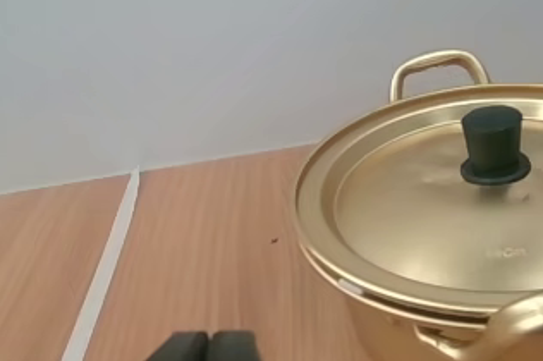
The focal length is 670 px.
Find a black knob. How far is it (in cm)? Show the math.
Pixel: (494, 126)
Opposite edges: (495, 105), (495, 184)
Apparent size = 184 - 105 = 79 px
Real size ≈ 3.2 cm
Depth = focal length × real size / apparent size = 670 × 3.2 / 79 = 27.1 cm
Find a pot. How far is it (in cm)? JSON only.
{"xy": [509, 260], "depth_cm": 23.6}
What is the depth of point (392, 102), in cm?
34.7
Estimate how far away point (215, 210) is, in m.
0.442
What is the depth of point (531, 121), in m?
0.320
